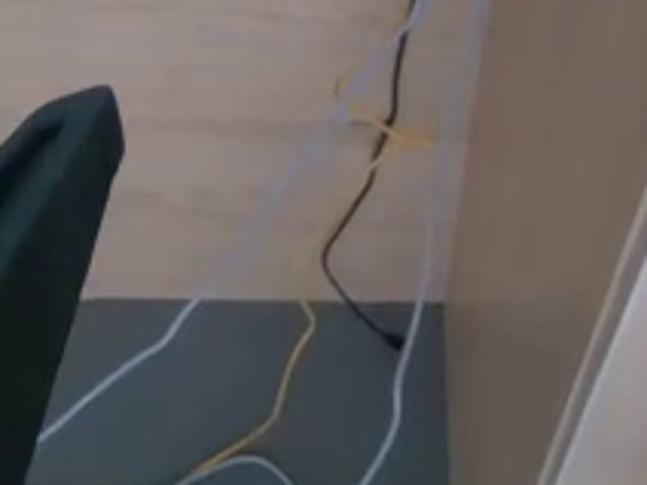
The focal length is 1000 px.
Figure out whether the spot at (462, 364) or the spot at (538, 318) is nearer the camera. The spot at (538, 318)
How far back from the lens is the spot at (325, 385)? Around 119.4 cm
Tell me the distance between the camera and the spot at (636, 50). Around 46.6 cm
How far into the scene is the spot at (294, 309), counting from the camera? Around 124.5 cm
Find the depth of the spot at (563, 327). Around 60.4 cm
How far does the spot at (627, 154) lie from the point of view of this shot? Around 48.8 cm
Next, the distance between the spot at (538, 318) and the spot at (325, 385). Around 55.0 cm
